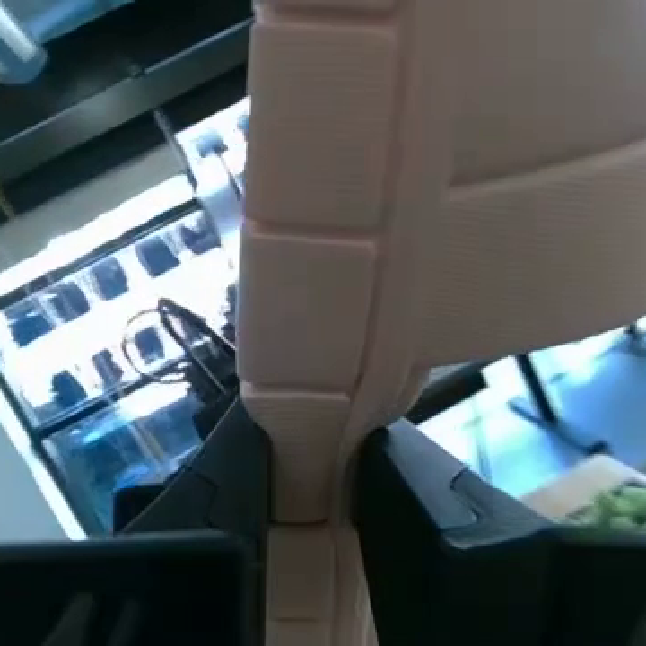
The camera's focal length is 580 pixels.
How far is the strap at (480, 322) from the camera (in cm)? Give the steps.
Actual size ≈ 5.9 cm
Edges: (240, 318), (624, 325)
Apparent size = √((624 − 240)² + (325 − 318)²) = 384 px
Depth = focal length × actual size / apparent size = 580 × 5.9 / 384 = 8.9 cm
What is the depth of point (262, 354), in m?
0.084
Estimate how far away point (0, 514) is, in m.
3.393
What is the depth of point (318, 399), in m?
0.085
